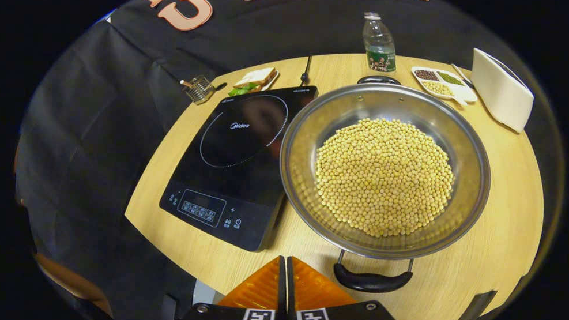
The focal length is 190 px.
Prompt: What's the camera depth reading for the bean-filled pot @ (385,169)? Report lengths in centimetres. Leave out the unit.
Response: 23.3

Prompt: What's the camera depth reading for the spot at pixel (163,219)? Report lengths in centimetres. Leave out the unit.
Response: 34.4

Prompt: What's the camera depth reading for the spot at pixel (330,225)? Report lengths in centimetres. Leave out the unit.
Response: 19.5

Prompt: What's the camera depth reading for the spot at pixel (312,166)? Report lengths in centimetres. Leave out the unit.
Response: 26.7

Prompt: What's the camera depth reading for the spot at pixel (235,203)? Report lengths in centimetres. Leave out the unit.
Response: 24.2

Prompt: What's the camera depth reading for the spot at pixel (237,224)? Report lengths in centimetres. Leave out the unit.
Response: 22.1

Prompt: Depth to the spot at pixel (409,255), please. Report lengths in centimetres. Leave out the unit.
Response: 11.0

